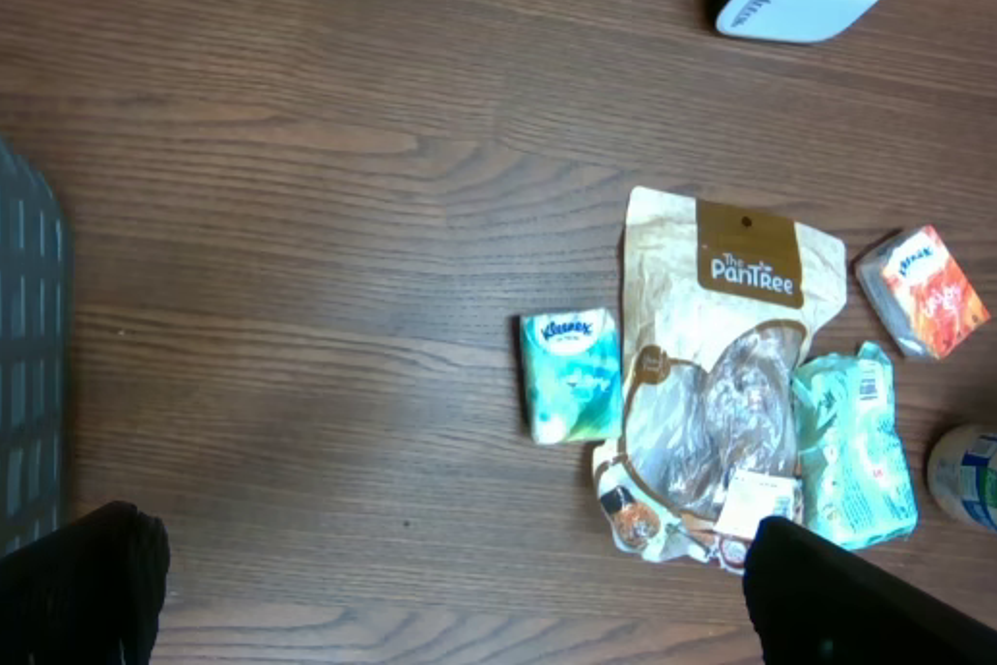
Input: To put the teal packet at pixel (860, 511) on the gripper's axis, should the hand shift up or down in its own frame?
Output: Move the gripper down.
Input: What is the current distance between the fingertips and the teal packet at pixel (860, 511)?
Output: Looks like 39.7 centimetres.
